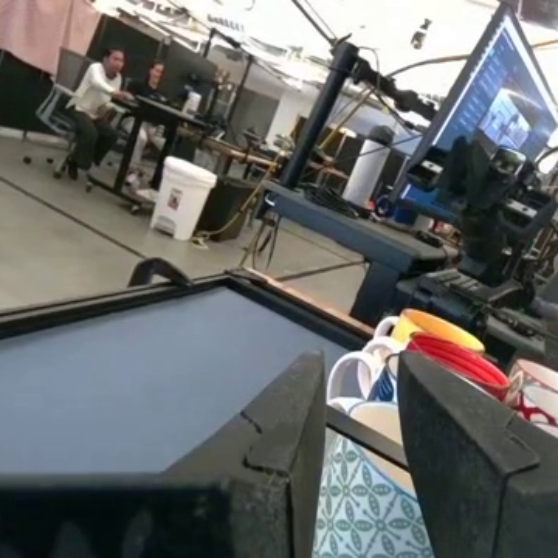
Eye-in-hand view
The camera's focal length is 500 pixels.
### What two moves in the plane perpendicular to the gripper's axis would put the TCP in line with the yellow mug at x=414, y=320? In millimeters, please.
In the gripper's own frame, pointing the fingers straight at the yellow mug at x=414, y=320 calls for a shift of 85 millimeters to the right and 148 millimeters down.

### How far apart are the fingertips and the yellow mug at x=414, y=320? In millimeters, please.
Around 397 millimeters, I'd say.

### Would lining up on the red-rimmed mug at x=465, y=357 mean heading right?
yes

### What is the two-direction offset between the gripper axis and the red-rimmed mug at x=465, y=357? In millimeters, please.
It's 112 millimeters to the right and 145 millimeters down.

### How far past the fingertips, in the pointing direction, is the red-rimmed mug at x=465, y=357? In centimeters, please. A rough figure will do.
Looks like 27 centimeters.

